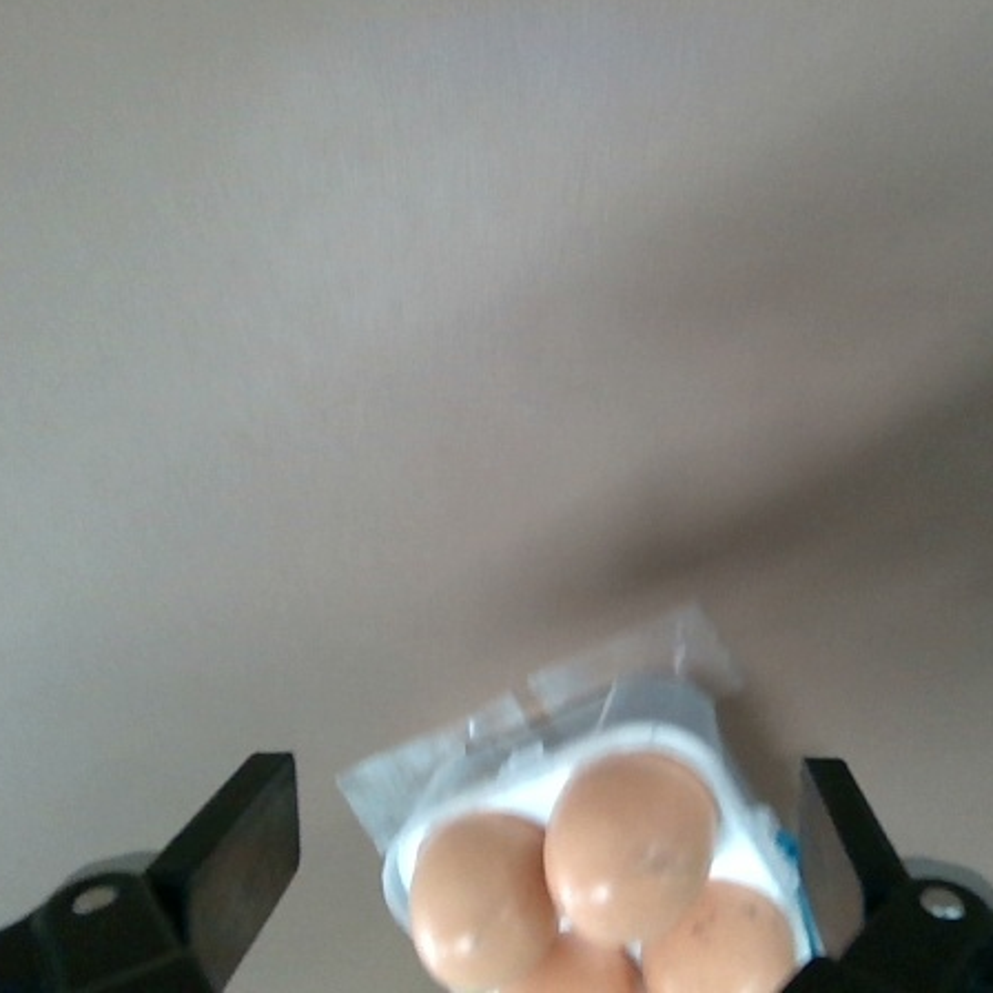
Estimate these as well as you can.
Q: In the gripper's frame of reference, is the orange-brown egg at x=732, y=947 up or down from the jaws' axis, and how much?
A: down 64 millimeters
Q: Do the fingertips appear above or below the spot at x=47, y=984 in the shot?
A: above
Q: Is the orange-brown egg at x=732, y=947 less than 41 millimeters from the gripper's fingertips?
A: no
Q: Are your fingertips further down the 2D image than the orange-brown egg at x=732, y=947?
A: no
